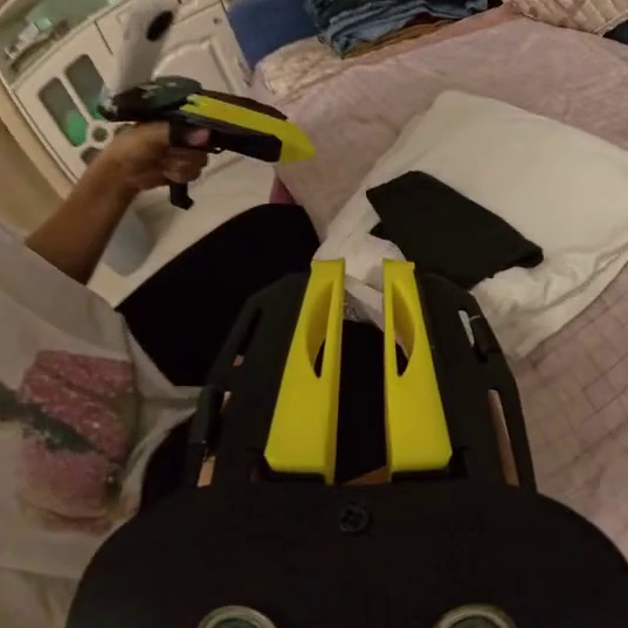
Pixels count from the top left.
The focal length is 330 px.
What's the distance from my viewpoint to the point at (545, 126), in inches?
Approx. 12.1 inches.
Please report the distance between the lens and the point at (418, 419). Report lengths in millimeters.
Approx. 69 millimeters.
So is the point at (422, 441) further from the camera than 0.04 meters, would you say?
Yep.
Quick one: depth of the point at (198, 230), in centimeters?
Approx. 180.0 centimeters.
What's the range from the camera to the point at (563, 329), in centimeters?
Approx. 24.9 centimeters.
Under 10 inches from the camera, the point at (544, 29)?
Nope.
